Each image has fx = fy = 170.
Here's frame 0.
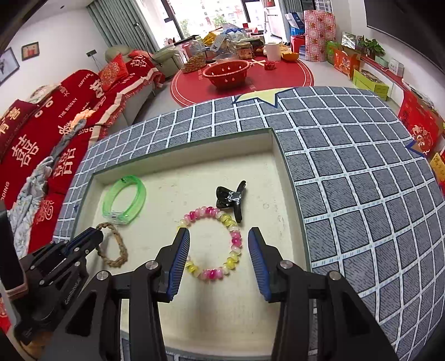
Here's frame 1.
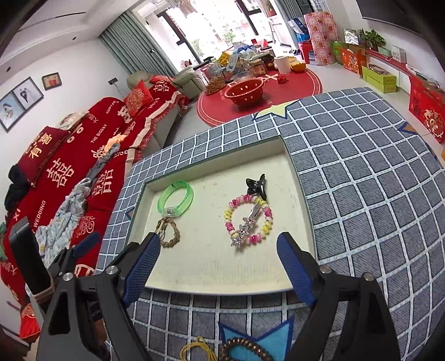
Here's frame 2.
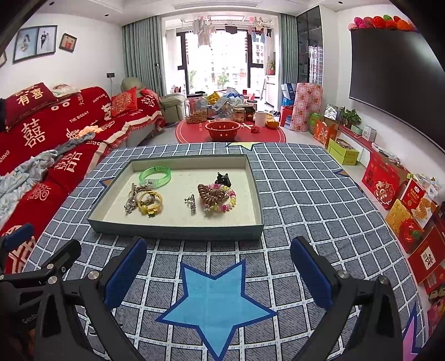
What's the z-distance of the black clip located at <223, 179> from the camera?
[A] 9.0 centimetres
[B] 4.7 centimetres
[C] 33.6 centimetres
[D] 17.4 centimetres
[C]
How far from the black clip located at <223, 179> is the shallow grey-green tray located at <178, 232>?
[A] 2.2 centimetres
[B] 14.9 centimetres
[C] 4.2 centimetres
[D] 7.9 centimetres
[B]
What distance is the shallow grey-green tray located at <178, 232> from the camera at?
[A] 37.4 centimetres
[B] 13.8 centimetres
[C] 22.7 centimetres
[C]
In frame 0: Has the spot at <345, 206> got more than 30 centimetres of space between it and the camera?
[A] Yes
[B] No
[B]
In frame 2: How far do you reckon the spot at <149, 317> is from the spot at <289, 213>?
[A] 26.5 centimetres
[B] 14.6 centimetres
[A]
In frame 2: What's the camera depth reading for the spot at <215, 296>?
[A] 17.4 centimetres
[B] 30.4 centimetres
[A]
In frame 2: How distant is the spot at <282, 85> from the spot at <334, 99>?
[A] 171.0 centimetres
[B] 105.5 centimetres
[B]
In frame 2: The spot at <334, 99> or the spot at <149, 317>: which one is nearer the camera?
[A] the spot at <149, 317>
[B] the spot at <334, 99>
[A]
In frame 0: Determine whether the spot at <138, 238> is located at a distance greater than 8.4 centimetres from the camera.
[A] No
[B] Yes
[B]
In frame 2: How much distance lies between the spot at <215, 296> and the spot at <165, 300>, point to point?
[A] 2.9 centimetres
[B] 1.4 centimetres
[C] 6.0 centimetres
[C]
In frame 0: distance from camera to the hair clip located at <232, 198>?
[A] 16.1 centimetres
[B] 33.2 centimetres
[A]
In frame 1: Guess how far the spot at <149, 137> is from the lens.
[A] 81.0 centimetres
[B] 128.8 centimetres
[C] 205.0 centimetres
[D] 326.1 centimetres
[B]
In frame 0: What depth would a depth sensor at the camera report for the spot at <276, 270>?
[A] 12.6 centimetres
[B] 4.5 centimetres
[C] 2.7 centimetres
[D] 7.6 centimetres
[D]
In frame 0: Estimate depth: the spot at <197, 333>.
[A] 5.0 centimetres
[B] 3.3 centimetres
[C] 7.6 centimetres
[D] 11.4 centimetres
[D]
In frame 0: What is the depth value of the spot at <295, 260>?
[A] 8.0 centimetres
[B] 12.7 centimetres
[B]
